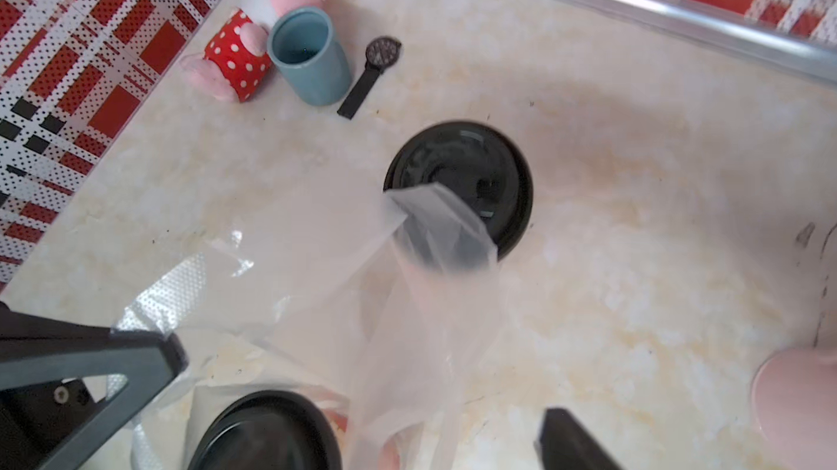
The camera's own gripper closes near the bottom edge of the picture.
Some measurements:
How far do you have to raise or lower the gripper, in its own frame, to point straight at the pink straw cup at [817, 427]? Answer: 13.5 centimeters down
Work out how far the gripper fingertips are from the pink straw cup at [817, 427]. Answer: 31.5 centimeters
